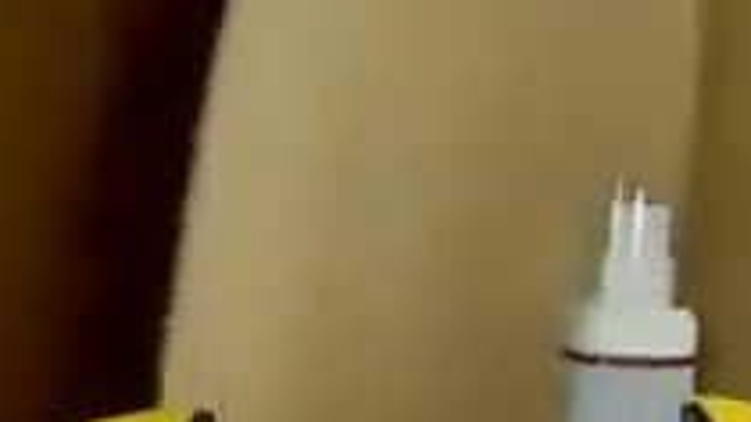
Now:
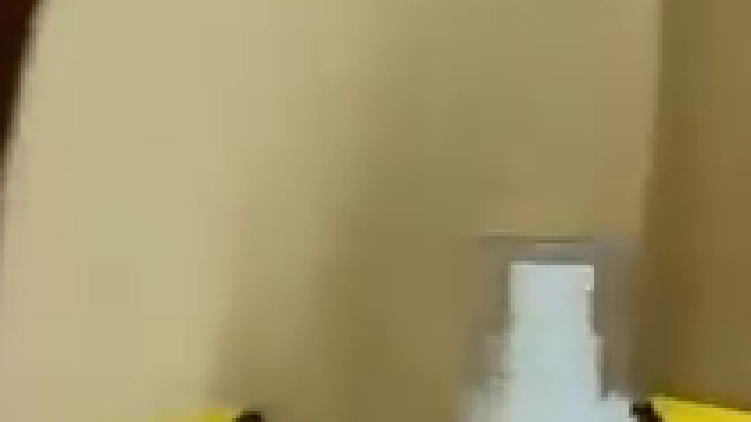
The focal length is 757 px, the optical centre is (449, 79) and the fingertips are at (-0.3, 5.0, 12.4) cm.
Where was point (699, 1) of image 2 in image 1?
[732, 18]
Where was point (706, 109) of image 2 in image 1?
[736, 101]
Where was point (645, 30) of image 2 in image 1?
[691, 40]
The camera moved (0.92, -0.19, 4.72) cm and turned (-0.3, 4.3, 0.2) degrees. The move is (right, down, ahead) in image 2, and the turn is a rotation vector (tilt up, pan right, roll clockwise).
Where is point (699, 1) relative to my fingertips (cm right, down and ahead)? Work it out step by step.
In image 1: (732, 18)
Lens distortion: too large to triangulate
Depth ≈ 14.2 cm
Right of the camera ≈ 4.9 cm
Down from the camera ≈ -1.5 cm
From the fingertips = (right, down, depth) − fingertips = (4.9, -1.5, 14.2) − (-0.3, 5.0, 12.4) = (5.2, -6.5, 1.8) cm
Between the fingers? no
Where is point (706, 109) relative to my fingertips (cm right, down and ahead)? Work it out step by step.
In image 1: (736, 101)
Lens distortion: too large to triangulate
Depth ≈ 13.4 cm
Right of the camera ≈ 4.7 cm
Down from the camera ≈ 0.5 cm
From the fingertips = (right, down, depth) − fingertips = (4.7, 0.5, 13.4) − (-0.3, 5.0, 12.4) = (5.0, -4.5, 1.0) cm
Between the fingers? no
